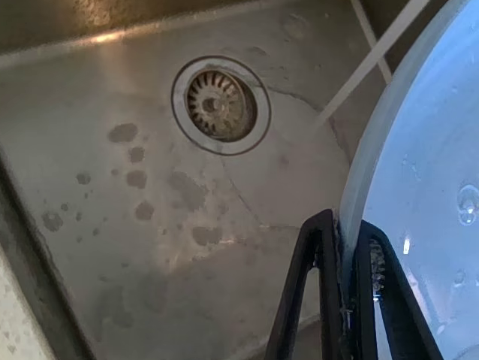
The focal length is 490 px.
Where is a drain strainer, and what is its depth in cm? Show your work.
Location: (220, 100)
Opposite edges: (173, 105), (269, 105)
Size in pixels = 269 - 173 = 96 px
Physical size ≈ 11.3 cm
Distance = focal length × physical size / size in pixels = 490 × 11.3 / 96 = 57.7 cm
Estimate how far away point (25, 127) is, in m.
0.474
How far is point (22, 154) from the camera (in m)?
0.469
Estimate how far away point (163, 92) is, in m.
0.536
